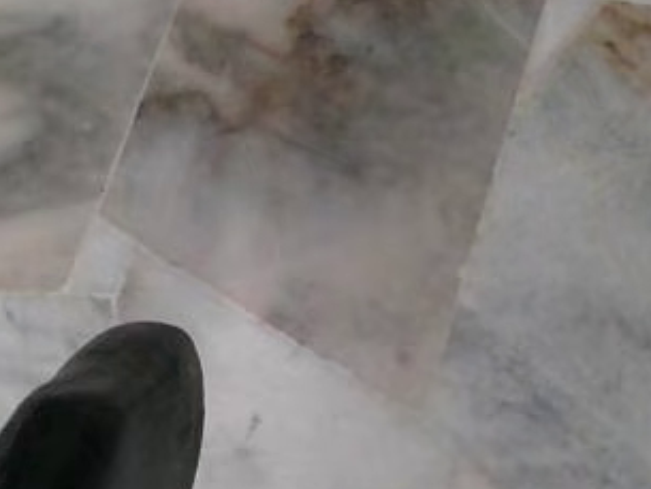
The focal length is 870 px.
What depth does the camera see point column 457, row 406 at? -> about 0.662 m
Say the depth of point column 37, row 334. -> about 0.730 m
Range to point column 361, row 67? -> about 0.746 m
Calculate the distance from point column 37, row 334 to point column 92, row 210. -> about 0.115 m
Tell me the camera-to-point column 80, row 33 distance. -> about 0.798 m
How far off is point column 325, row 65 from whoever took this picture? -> about 0.751 m
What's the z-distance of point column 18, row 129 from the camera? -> about 0.783 m
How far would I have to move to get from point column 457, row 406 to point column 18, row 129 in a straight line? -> about 0.457 m
